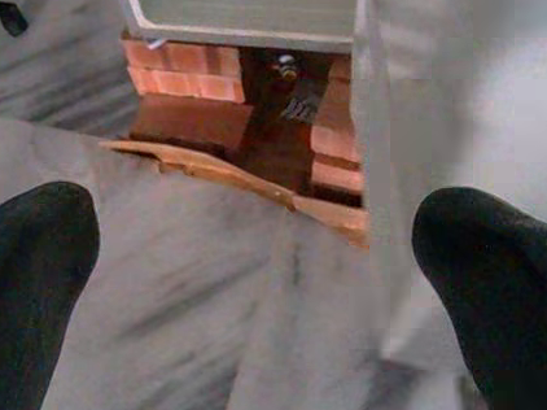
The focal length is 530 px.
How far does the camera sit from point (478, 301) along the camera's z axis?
0.087 metres

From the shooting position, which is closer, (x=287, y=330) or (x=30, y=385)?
(x=30, y=385)

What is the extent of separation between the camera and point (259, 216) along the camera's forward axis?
0.850 m

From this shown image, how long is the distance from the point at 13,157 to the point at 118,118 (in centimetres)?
20.8

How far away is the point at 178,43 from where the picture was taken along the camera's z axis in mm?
797

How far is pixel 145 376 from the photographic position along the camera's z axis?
0.734 meters

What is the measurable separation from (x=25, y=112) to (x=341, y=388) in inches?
30.54

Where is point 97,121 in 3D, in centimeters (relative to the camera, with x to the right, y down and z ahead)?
(-33.7, -16.0, 98.4)

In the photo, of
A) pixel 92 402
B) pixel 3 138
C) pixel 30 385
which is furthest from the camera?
pixel 3 138

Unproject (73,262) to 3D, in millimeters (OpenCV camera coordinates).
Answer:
(-35, 10, 91)

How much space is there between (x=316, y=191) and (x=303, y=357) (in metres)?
0.244

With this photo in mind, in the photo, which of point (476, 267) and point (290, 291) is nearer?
point (476, 267)

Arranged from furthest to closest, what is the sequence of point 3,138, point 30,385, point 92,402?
point 3,138 → point 92,402 → point 30,385

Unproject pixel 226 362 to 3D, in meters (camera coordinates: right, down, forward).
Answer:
(-0.067, 0.218, 0.741)

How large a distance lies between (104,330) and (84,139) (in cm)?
37.6

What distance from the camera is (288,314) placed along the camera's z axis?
2.530ft

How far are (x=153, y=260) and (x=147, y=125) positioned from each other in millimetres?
233

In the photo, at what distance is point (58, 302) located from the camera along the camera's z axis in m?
0.086

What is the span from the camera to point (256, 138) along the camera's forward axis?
0.908m

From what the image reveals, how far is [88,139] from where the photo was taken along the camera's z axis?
0.958 meters

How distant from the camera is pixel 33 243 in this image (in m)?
0.074

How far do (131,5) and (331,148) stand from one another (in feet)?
1.142

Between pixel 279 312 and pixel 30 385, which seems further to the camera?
pixel 279 312
